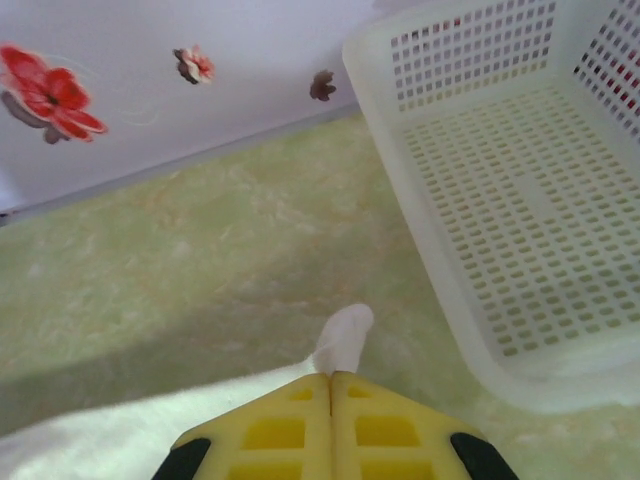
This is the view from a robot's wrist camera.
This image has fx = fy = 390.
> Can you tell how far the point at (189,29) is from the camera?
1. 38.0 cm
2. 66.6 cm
1.
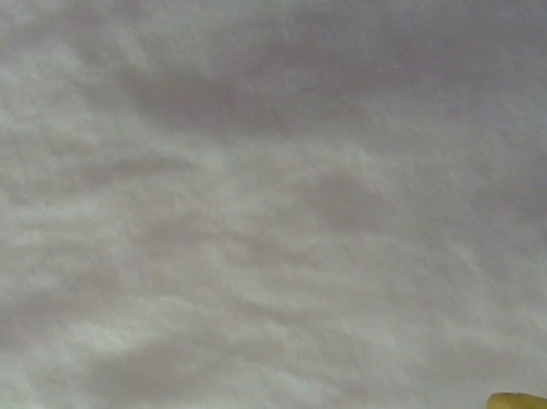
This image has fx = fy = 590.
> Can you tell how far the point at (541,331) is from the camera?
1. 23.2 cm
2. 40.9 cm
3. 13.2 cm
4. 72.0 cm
3.
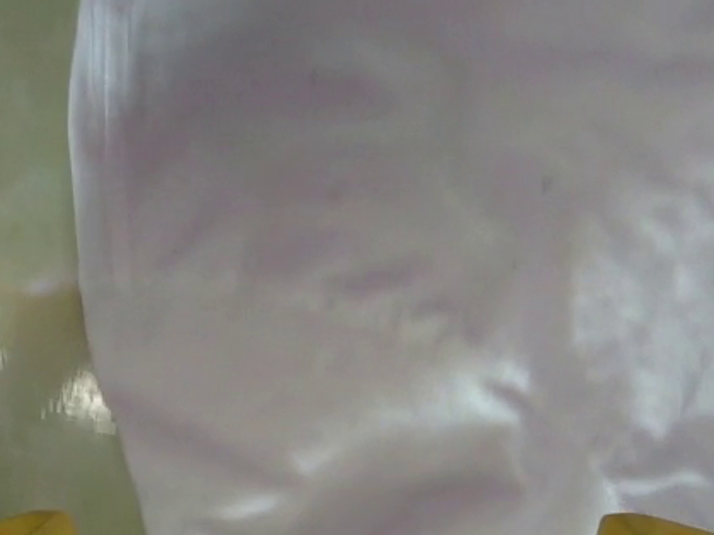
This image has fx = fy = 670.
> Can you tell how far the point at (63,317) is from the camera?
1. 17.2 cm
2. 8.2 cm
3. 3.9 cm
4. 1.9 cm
1.
